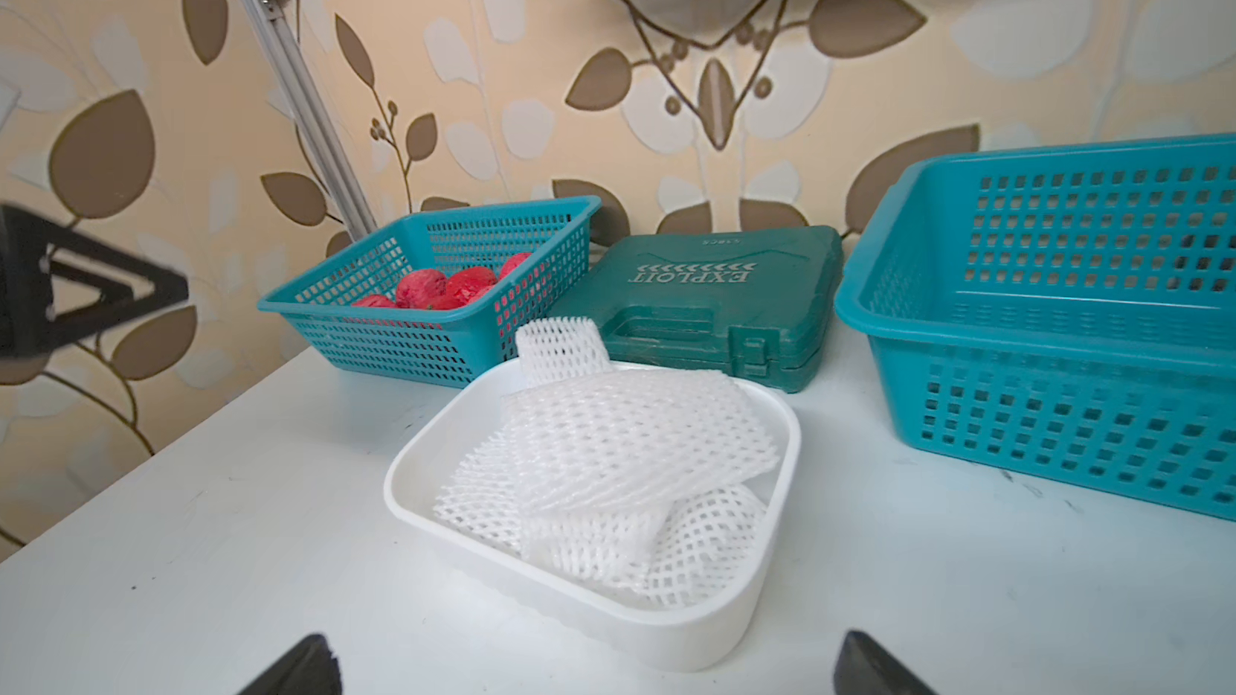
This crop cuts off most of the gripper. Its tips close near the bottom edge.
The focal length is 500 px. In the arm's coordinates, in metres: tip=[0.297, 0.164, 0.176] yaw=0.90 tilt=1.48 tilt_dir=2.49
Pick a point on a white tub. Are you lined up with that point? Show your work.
White tub: pixel (684, 637)
Going straight down, the gripper lands: below the image
Gap right in the image ≈ 0.017 m
Gap up in the image ≈ 0.080 m
Image right, in the arm's axes = (cos(yaw), sin(yaw)) = (cos(0.90), sin(0.90)) = (0.622, 0.783)
Image up, in the arm's axes = (-sin(yaw), cos(yaw)) = (-0.783, 0.622)
Move = gap right * image right + gap up * image up = 0.017 * (0.622, 0.783) + 0.080 * (-0.783, 0.622) = (-0.052, 0.063) m
New position = tip + move = (0.297, 0.164) + (-0.052, 0.063) = (0.245, 0.227) m
Distance to move = sqrt((-0.052)^2 + 0.063^2) = 0.082 m
Lined up (within 0.02 m)? 0.082 >= 0.02, so no
